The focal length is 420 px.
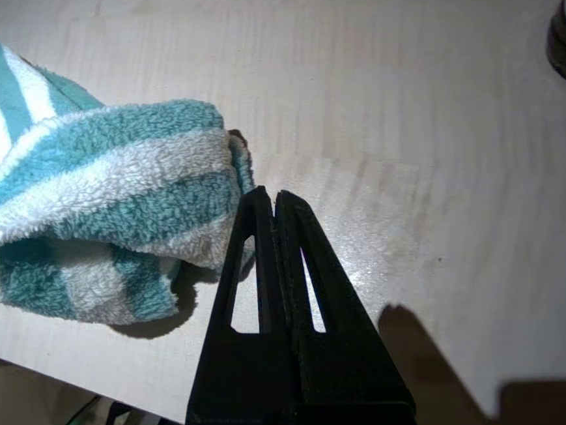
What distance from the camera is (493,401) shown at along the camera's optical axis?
0.24 metres

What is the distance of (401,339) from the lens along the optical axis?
25.9cm

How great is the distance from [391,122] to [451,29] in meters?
0.08

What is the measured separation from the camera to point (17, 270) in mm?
203

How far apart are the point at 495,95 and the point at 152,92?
0.866ft

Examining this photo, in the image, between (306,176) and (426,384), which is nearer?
(426,384)

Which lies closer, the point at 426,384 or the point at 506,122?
the point at 426,384

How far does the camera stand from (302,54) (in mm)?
333

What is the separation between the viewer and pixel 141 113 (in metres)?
0.25

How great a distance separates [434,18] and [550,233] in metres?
0.17

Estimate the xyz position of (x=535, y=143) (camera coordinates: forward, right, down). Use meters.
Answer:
(0.271, 0.154, -0.042)

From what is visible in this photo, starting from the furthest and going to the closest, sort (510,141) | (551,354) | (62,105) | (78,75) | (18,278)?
(78,75) > (62,105) > (510,141) > (551,354) > (18,278)

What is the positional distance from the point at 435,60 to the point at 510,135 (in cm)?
7.3

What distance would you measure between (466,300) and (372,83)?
0.525ft

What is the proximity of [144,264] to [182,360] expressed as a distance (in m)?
0.08

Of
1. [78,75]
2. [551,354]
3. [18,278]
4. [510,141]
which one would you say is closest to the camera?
[18,278]

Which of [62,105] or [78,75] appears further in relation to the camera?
[78,75]

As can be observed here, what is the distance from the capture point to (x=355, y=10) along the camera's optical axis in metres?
0.33

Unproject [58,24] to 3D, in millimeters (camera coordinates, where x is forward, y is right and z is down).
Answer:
(418, -234, -196)

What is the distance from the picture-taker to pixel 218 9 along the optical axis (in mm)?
367

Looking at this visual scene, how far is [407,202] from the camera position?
280 mm

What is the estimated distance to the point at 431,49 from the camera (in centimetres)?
30.6

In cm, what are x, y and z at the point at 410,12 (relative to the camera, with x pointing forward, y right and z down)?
(31.8, 9.2, -14.6)
